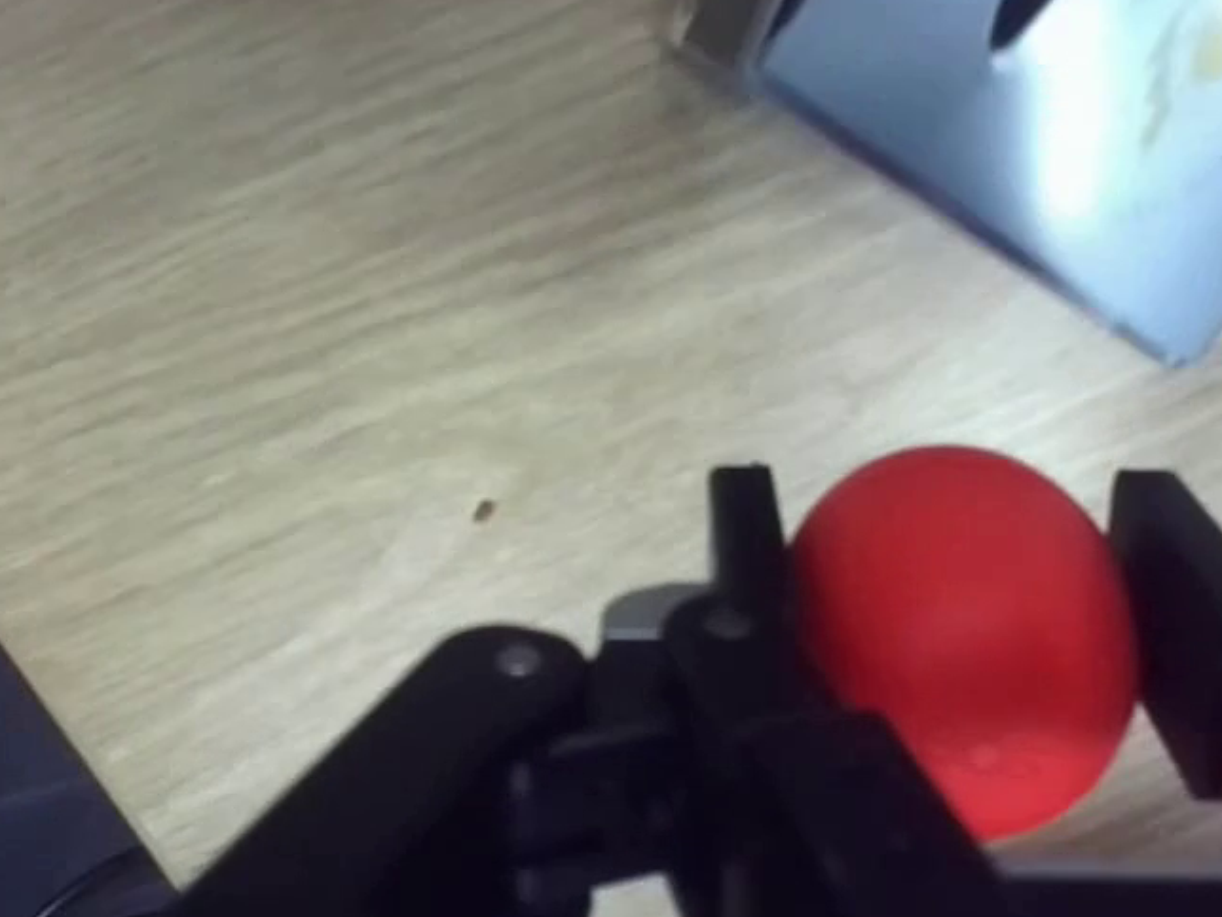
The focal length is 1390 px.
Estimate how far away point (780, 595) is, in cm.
13.3
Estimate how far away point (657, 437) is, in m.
0.248
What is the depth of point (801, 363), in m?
0.248
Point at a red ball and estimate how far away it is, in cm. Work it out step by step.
Location: (961, 589)
Edges: (842, 483), (1112, 757)
Size in pixels = √((1112 - 842)² + (757 - 483)²) = 385 px
True size ≈ 3.9 cm
Depth = focal length · true size / size in pixels = 1390 · 3.9 / 385 = 14.1 cm
